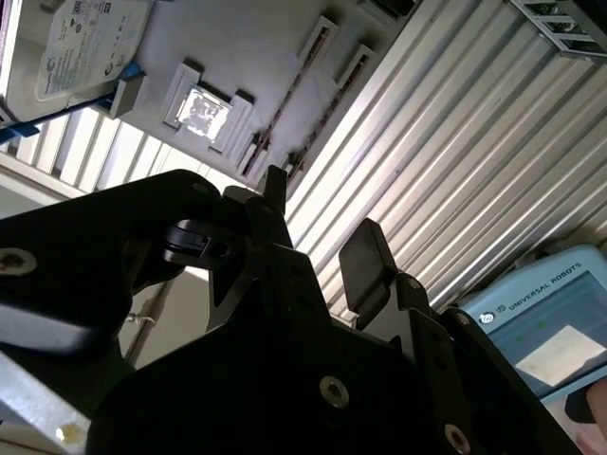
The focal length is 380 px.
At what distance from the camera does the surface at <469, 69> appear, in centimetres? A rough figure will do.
31 centimetres.

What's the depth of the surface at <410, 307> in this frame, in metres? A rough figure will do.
0.11 metres.

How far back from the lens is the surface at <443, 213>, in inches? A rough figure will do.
15 inches.

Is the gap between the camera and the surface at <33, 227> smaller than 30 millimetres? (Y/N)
N.

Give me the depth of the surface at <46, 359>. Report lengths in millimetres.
62 millimetres.

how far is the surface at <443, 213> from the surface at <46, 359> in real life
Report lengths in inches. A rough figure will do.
15 inches.

